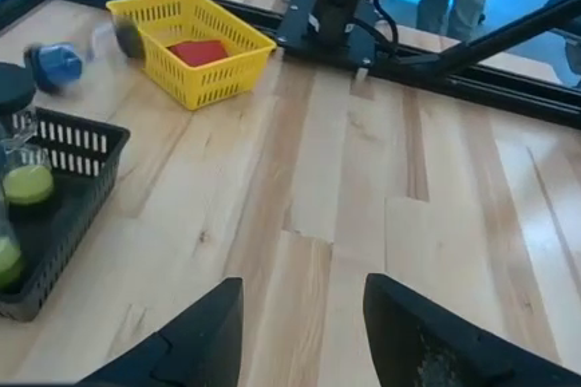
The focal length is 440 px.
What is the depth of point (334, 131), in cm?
46.0
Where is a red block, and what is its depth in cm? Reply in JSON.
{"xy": [200, 52], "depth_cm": 47.3}
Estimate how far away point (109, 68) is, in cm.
46.9
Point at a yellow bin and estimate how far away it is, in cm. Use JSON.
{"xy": [176, 16], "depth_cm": 51.6}
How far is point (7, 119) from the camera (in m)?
0.262
